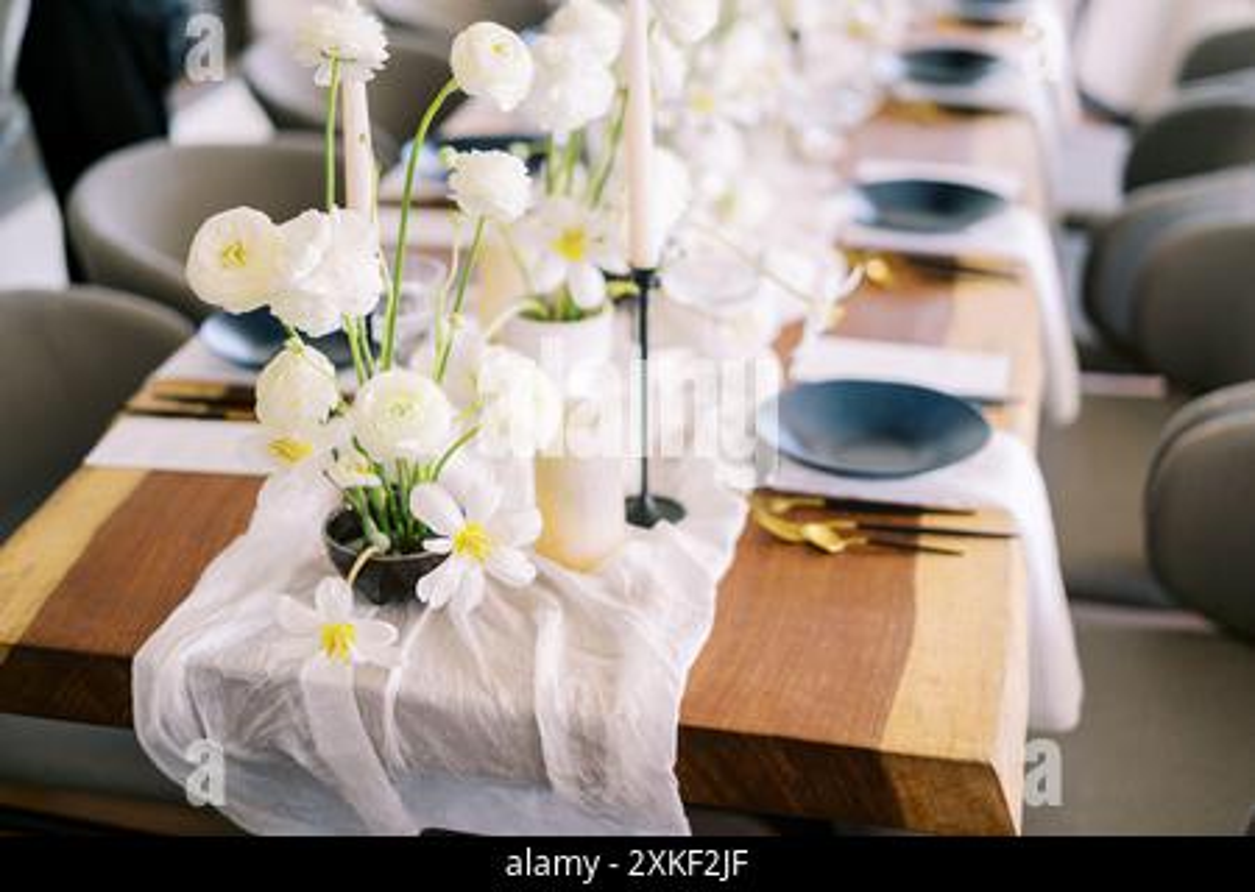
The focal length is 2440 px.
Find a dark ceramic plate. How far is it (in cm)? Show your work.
Pixel: (874, 427)
Edge pixels: (759, 422), (991, 433)
Apparent size = sqrt((991 - 759)^2 + (433 - 422)^2) = 232 px
Real size: about 21.4 cm
Depth = focal length * real size / apparent size = 2440 * 21.4 / 232 = 225.1 cm
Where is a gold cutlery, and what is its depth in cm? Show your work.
Pixel: (871, 525)
Edge pixels: (757, 503), (1016, 536)
Apparent size = sqrt((1016 - 757)^2 + (536 - 503)^2) = 261 px
Real size: about 22.8 cm
Depth = focal length * real size / apparent size = 2440 * 22.8 / 261 = 213.1 cm
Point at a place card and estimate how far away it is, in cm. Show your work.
Pixel: (904, 366)
Edge pixels: (796, 355), (1010, 377)
Apparent size = sqrt((1010 - 796)^2 + (377 - 355)^2) = 215 px
Real size: about 21.6 cm
Depth = focal length * real size / apparent size = 2440 * 21.6 / 215 = 245.1 cm
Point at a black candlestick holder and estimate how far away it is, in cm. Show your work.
Pixel: (645, 497)
Edge pixels: (642, 271), (651, 528)
Apparent size = sqrt((651 - 642)^2 + (528 - 271)^2) = 257 px
Real size: about 22.0 cm
Depth = focal length * real size / apparent size = 2440 * 22.0 / 257 = 208.9 cm
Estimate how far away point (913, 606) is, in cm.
200.0
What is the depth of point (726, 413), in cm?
227.8
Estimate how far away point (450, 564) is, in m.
1.864
